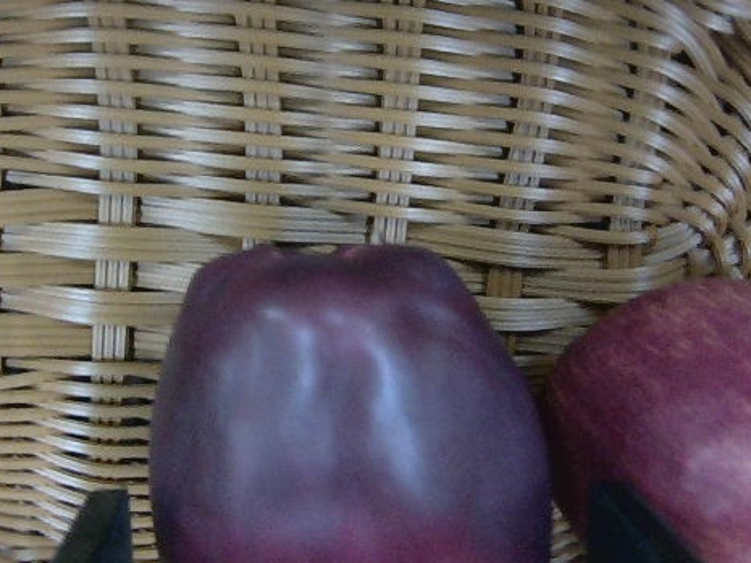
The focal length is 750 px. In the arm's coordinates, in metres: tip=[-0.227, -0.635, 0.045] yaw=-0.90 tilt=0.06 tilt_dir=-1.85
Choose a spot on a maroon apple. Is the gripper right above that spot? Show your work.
Maroon apple: at (351, 450)
Spot straight below the gripper: (354, 502)
Error right in the image ≈ -0.004 m
Error up in the image ≈ 0.027 m
Image right, in the arm's axes = (cos(yaw), sin(yaw)) = (cos(-0.90), sin(-0.90)) = (0.622, -0.783)
Image up, in the arm's axes = (-sin(yaw), cos(yaw)) = (0.783, 0.622)
Move = error right × image right + error up × image up = -0.004 × (0.622, -0.783) + 0.027 × (0.783, 0.622) = (0.019, 0.020) m
Goal = tip + move = (-0.227, -0.635) + (0.019, 0.020) = (-0.208, -0.615) m
Distance to move = √(0.019² + 0.020²) = 0.028 m
Lined up (within 0.02 m)? 0.028 ≥ 0.02, so no
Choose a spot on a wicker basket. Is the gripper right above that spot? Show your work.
Wicker basket: at (81, 71)
Spot straight below the gripper: (354, 502)
Error right in the image ≈ -0.057 m
Error up in the image ≈ 0.094 m
Image right, in the arm's axes = (cos(yaw), sin(yaw)) = (cos(-0.90), sin(-0.90)) = (0.622, -0.783)
Image up, in the arm's axes = (-sin(yaw), cos(yaw)) = (0.783, 0.622)
Move = error right × image right + error up × image up = -0.057 × (0.622, -0.783) + 0.094 × (0.783, 0.622) = (0.038, 0.103) m
Goal = tip + move = (-0.227, -0.635) + (0.038, 0.103) = (-0.189, -0.532) m
Distance to move = √(0.038² + 0.103²) = 0.110 m
Lined up (within 0.02 m)? 0.110 ≥ 0.02, so no
